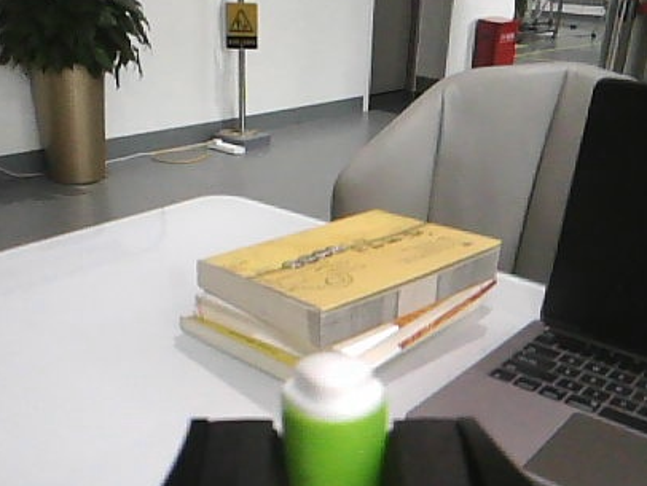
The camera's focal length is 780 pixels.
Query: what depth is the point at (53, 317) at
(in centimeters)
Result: 64.9 centimeters
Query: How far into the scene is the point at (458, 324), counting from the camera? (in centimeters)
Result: 65.9 centimeters
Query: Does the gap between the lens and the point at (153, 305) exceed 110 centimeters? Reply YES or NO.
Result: NO
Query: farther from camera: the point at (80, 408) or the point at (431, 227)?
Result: The point at (431, 227)
